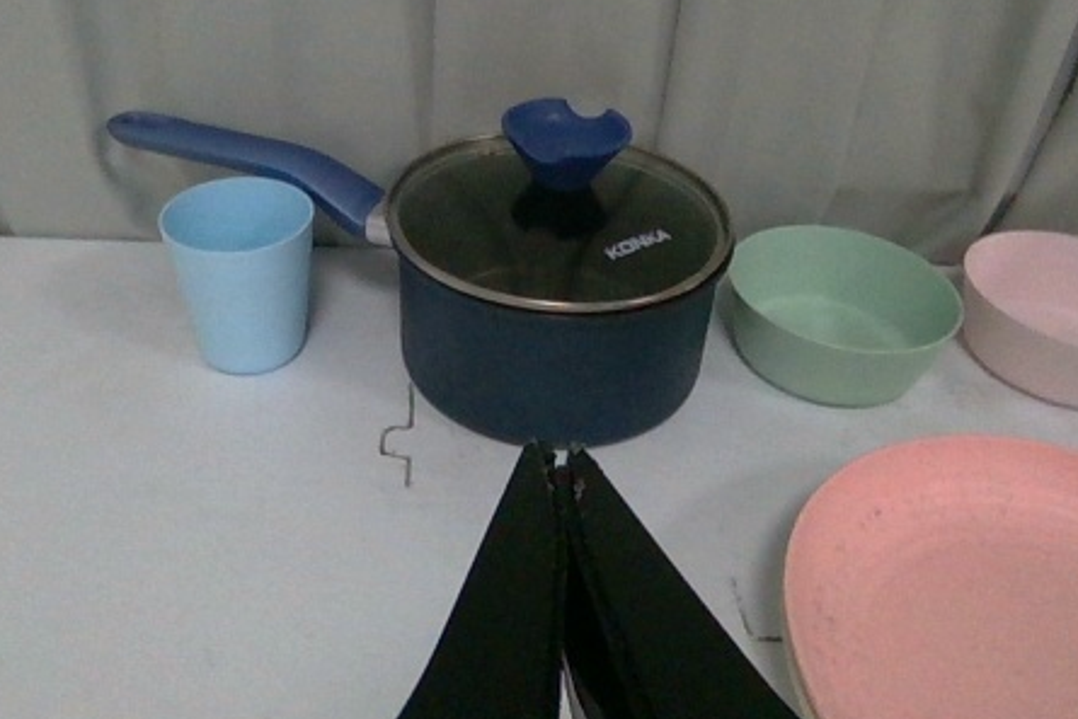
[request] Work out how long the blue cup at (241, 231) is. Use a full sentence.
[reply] The object referred to as the blue cup at (241, 231) is roughly 10.2 cm long.
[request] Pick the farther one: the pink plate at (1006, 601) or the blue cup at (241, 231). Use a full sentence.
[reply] For the pink plate at (1006, 601) versus the blue cup at (241, 231), the deeper object is the blue cup.
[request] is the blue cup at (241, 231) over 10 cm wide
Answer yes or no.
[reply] no
